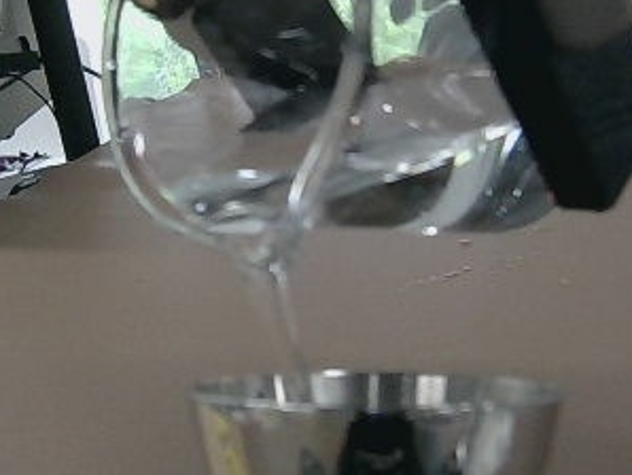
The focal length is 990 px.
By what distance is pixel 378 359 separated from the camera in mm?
554

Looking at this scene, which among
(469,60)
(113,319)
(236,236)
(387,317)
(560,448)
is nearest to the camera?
(469,60)

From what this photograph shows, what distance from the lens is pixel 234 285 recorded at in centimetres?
67.9

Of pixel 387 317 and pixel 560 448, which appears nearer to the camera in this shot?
pixel 560 448

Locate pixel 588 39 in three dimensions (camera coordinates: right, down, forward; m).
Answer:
(0.033, -0.024, 0.122)

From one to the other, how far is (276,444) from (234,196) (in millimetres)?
69

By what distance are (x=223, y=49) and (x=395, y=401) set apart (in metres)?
0.079

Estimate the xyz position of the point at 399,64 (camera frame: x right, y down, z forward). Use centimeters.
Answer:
(1.3, -2.7, 15.6)

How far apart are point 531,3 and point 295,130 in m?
0.053

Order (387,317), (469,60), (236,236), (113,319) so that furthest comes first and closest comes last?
(113,319) → (387,317) → (236,236) → (469,60)

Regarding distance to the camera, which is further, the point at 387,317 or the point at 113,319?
the point at 113,319

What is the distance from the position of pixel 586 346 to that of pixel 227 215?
0.403m

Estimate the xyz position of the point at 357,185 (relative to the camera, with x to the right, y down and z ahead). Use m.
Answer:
(0.007, -0.008, 0.160)

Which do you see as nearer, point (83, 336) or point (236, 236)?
point (236, 236)

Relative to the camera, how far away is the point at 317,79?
6.39 inches

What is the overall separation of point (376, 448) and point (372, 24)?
0.069 metres

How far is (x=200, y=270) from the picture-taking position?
0.712 metres

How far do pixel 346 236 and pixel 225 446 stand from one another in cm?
62.7

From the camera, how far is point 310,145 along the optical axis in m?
0.160

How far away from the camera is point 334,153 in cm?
15.9

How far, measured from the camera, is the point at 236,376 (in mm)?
556

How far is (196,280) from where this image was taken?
696mm

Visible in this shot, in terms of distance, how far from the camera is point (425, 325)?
1.926 ft
